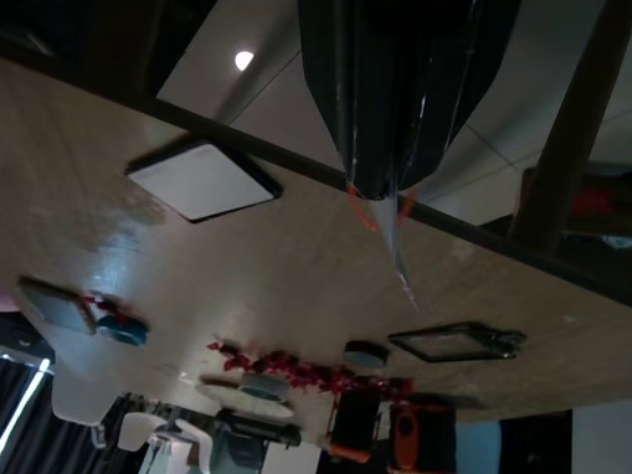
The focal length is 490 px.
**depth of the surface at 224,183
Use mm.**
Around 307 mm.

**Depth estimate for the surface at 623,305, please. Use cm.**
The surface at 623,305 sits about 32.7 cm away.

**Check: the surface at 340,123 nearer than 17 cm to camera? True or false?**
true

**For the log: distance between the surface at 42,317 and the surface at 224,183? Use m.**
About 0.593 m, straight-line.

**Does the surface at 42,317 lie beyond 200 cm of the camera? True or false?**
false

